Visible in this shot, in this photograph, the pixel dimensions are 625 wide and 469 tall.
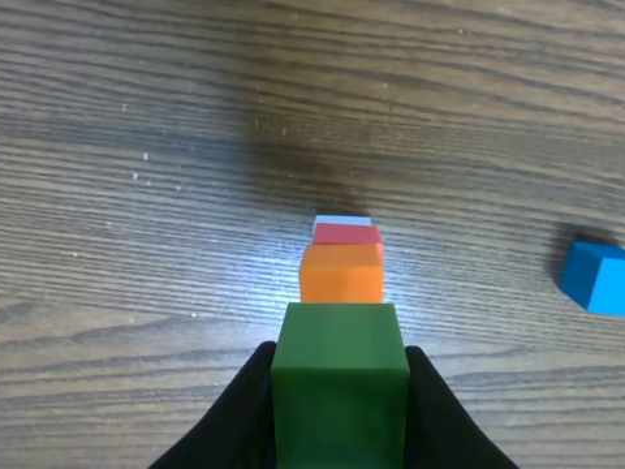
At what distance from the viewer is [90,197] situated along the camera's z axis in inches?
8.19

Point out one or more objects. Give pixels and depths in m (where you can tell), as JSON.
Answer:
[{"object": "red cube", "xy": [347, 235]}, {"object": "green cube", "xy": [340, 371], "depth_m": 0.078}, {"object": "blue cube", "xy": [608, 276], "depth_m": 0.178}, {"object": "orange cube", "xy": [343, 275], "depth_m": 0.130}]

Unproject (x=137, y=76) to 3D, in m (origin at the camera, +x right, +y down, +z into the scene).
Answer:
(-0.077, -0.070, 0.194)

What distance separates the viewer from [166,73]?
193 millimetres

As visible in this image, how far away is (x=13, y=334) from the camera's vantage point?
228 millimetres

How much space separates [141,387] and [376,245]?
0.533 ft

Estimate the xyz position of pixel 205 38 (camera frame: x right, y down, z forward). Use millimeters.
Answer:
(-46, -85, 189)

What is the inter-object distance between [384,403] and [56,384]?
22.2cm

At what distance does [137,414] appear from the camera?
0.777 ft

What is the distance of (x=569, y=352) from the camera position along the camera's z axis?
0.215 metres

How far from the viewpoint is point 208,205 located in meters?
0.206

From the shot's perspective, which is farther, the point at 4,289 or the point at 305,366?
the point at 4,289

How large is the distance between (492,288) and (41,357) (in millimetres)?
237

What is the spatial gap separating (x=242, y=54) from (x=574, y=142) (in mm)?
155

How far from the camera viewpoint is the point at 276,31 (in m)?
0.186

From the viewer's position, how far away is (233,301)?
217mm

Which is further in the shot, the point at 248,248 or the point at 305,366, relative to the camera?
the point at 248,248

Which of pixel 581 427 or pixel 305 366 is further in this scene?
pixel 581 427
